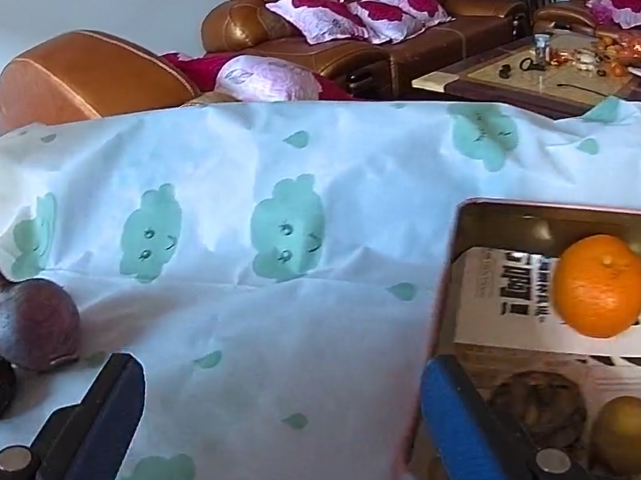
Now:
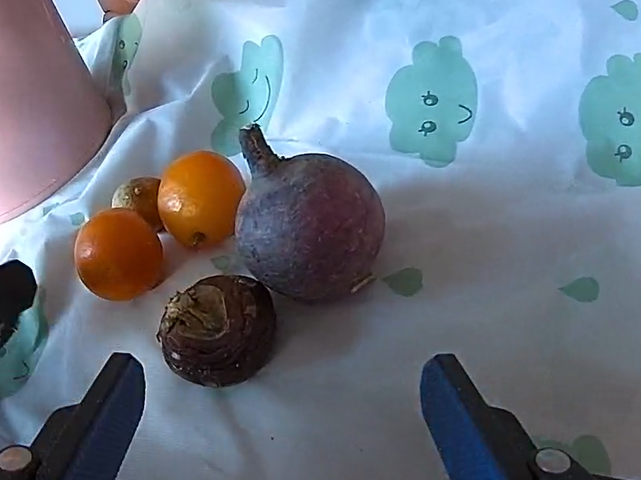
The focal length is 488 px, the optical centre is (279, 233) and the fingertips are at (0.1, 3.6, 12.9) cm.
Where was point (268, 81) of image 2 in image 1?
[48, 226]
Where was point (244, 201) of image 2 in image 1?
out of view
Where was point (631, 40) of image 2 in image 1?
[298, 165]
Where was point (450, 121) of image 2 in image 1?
[160, 249]
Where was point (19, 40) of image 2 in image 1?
out of view
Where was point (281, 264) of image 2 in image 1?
[10, 347]
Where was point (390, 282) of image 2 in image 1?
[88, 360]
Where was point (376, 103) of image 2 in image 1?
[115, 239]
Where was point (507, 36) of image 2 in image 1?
[206, 177]
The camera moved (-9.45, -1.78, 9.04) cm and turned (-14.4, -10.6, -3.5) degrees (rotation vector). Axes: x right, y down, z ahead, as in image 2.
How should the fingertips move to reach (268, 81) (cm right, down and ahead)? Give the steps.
Match in image 1: (48, 226)
Lens distortion: too large to triangulate
Depth ≈ 24.1 cm
Right of the camera ≈ -0.5 cm
Down from the camera ≈ -7.7 cm
Offset = (right, down, depth) − fingertips = (-0.5, -7.7, 24.1) − (0.1, 3.6, 12.9) = (-0.6, -11.3, 11.2) cm
Between the fingers? no
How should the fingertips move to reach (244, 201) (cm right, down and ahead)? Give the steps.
Match in image 1: out of view, so can't triangulate
Depth ≈ 15.5 cm
Right of the camera = (x − centre x) × depth ÷ focal length = (244 − 279) × 15.5 ÷ 488 = -1.1 cm
Down from the camera = (y − centre y) × depth ÷ focal length = (201 − 233) × 15.5 ÷ 488 = -1.0 cm
Offset = (right, down, depth) − fingertips = (-1.1, -1.0, 15.5) − (0.1, 3.6, 12.9) = (-1.2, -4.6, 2.6) cm
Between the fingers? no
